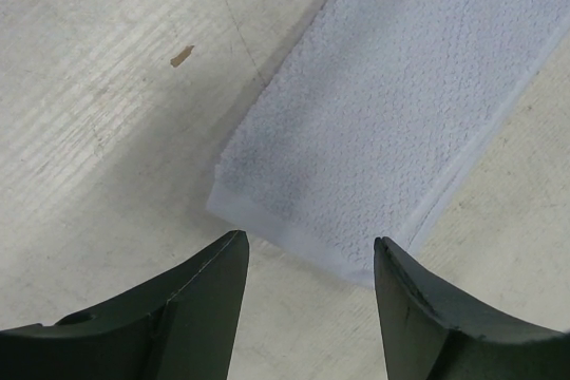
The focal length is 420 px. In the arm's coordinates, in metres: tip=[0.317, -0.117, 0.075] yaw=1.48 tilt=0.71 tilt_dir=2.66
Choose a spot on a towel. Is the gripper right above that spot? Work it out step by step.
Towel: at (384, 105)
Going straight down, the gripper lands at: (277, 203)
Gap right in the picture ≈ 0.055 m
Gap up in the picture ≈ 0.047 m
Picture right, in the arm's axes = (cos(yaw), sin(yaw)) = (cos(1.48), sin(1.48)) = (0.091, 0.996)
Picture up, in the arm's axes = (-sin(yaw), cos(yaw)) = (-0.996, 0.091)
Move = gap right × picture right + gap up × picture up = 0.055 × (0.091, 0.996) + 0.047 × (-0.996, 0.091) = (-0.042, 0.059) m
Target = tip + move = (0.317, -0.117) + (-0.042, 0.059) = (0.275, -0.058) m
Length of the move = √((-0.042)² + 0.059²) = 0.072 m
Lined up (within 0.02 m)? 0.072 ≥ 0.02, so no
